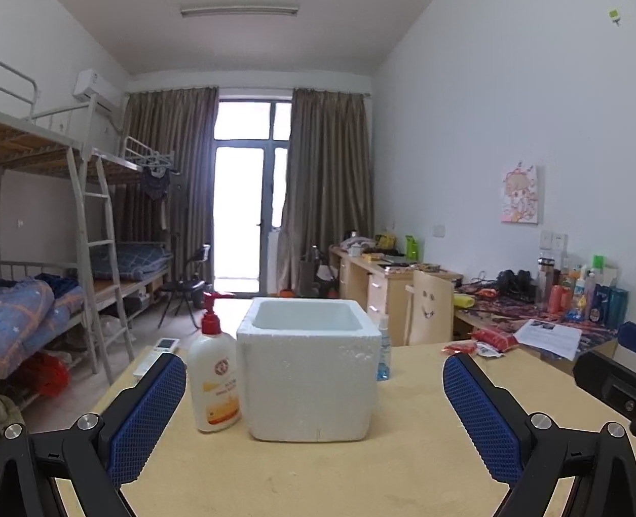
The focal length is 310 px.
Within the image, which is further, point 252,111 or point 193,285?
point 252,111

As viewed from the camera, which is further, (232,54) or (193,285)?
(232,54)

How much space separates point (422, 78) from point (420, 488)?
2950 mm

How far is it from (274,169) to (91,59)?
2763 mm

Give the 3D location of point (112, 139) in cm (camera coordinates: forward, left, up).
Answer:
(316.7, 263.3, 154.3)

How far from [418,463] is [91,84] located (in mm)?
3745

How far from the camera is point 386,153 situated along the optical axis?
3.367 meters

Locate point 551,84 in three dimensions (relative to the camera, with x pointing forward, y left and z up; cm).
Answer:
(101.4, -113.1, 84.4)

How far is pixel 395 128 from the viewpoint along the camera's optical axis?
10.119ft

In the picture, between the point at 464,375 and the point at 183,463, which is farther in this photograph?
the point at 183,463

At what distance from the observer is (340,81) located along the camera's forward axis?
3.700 m

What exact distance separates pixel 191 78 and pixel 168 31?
951 mm

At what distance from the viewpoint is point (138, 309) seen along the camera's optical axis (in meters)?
2.676

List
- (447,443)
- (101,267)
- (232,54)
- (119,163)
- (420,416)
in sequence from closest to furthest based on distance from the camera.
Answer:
(447,443) → (420,416) → (119,163) → (101,267) → (232,54)

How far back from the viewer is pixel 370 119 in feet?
12.522

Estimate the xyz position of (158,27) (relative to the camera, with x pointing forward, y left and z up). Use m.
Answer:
(2.329, 1.684, 2.482)

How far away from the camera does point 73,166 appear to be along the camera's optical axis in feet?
4.244

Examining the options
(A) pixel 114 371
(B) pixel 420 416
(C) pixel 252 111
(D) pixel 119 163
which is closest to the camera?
(B) pixel 420 416

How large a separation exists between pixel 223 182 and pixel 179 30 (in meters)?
2.021

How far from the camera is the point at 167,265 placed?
3.413 m

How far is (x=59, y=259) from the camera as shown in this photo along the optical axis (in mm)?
2316

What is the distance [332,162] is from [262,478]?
3751mm

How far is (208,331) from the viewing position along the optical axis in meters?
0.362
